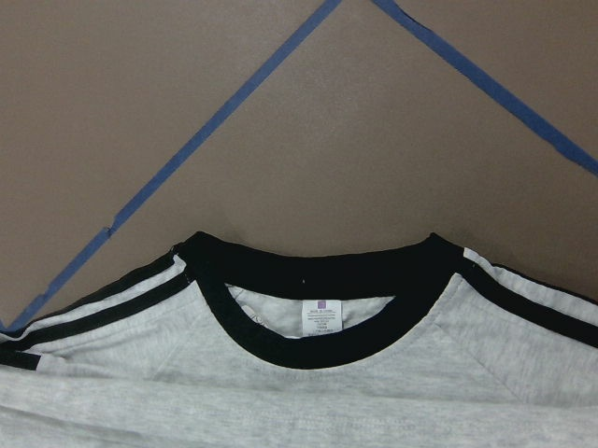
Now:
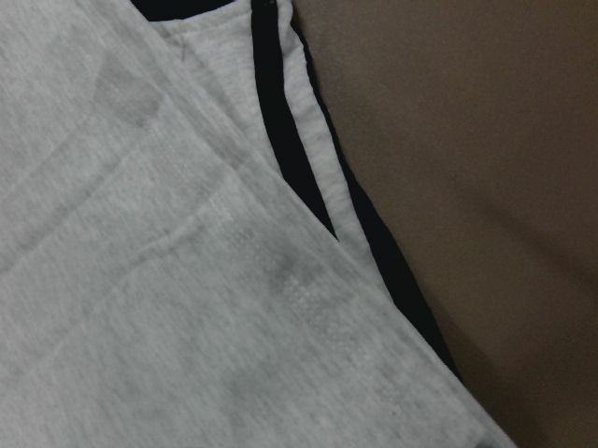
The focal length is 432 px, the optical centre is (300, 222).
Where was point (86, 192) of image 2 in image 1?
out of view
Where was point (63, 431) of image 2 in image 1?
out of view
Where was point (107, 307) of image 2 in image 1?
out of view
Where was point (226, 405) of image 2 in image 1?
out of view
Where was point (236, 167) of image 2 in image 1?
out of view
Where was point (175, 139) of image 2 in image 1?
out of view
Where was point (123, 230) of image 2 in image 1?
out of view
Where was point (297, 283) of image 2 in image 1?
out of view
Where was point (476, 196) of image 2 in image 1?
out of view
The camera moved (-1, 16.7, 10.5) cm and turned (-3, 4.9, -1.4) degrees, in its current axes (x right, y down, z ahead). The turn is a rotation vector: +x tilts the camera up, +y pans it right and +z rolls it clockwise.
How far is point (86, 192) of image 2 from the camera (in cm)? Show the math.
In image 1: out of view, so can't triangulate
Depth by eye ~ 18.1 cm
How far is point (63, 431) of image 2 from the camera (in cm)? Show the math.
In image 1: out of view, so can't triangulate
Depth by eye ~ 17.0 cm
